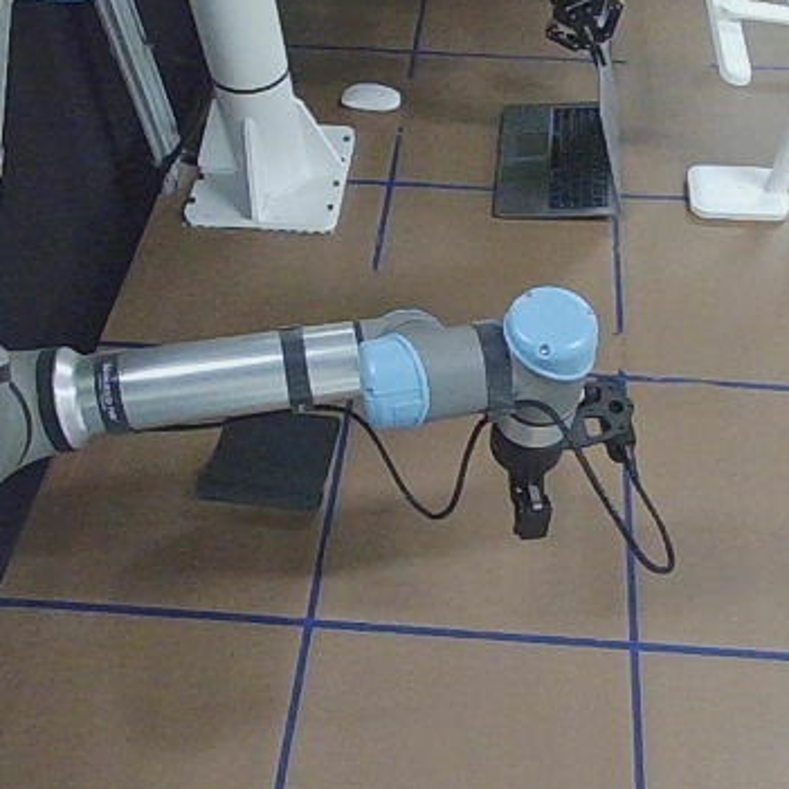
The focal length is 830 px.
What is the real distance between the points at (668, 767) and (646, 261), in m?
0.779
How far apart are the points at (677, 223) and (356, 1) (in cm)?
91.3
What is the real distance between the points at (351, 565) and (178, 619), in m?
0.221
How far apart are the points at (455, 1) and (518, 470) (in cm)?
138.5
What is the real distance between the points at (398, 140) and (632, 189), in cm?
44.4
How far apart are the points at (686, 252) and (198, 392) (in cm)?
91.5
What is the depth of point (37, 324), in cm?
127.4
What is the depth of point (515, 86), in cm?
164.4
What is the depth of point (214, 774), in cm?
92.6
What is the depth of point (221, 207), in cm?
142.1
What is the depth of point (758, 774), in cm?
92.6
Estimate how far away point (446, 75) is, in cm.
166.5
